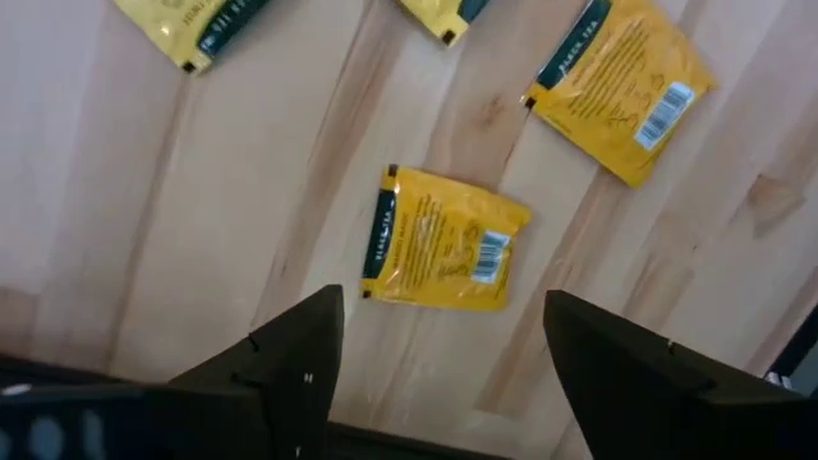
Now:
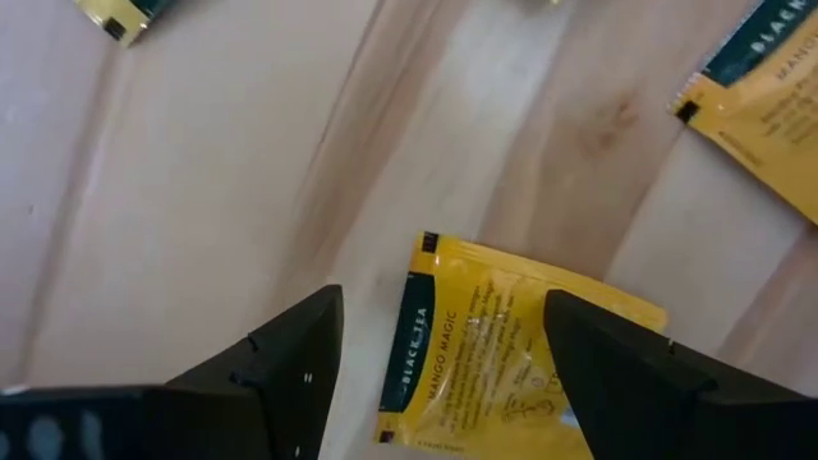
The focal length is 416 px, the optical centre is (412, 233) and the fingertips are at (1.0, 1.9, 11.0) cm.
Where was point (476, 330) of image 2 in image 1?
[420, 224]
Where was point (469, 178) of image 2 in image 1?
[413, 139]
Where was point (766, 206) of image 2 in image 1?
[577, 154]
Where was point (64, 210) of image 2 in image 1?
[152, 189]
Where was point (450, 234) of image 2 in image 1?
[405, 165]
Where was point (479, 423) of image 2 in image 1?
[424, 282]
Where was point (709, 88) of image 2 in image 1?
[541, 90]
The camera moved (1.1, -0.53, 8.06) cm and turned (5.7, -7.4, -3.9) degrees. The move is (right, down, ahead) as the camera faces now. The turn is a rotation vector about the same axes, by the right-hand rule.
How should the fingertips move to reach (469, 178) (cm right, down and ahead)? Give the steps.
In image 1: (413, 139)
Lens distortion: small
Without the rotation = (413, 139) rotated by (-5.7, 7.4, 3.9) degrees = (472, 183)
Shift in y = 183 - 178 = 5 px, too small to triangulate
Depth by eye ≈ 11.0 cm
Right of the camera = (x - centre x) × depth / focal length = (469 - 412) × 11.0 / 416 = 1.5 cm
Down from the camera = (y - centre y) × depth / focal length = (178 - 233) × 11.0 / 416 = -1.5 cm
Offset = (right, down, depth) - fingertips = (1.5, -1.5, 11.0) - (1.0, 1.9, 11.0) = (0.5, -3.4, 0.0) cm
Between the fingers? no
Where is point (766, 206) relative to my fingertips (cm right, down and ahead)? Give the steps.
In image 1: (577, 154)
Lens distortion: small
Without the rotation = (577, 154) rotated by (-5.7, 7.4, 3.9) degrees = (644, 206)
Shift in x = 644 - 766 = -122 px
Pixels from centre = 644 - 412 = 232 px
Depth = (focal length × move right - pixels from centre × move ahead) / shift = (416 × 1.1 - 232 × 8.06) / (-122) = (457.6 - 1869.92) / (-122) = -1412.32 / (-122) = 11.6 cm
Right of the camera = (x - centre x) × depth / focal length = (766 - 412) × 11.6 / 416 = 9.9 cm
Down from the camera = (y - centre y) × depth / focal length = (206 - 233) × 11.6 / 416 = -0.8 cm
Offset = (right, down, depth) - fingertips = (9.9, -0.8, 11.6) - (1.0, 1.9, 11.0) = (8.9, -2.7, 0.6) cm
Between the fingers? no
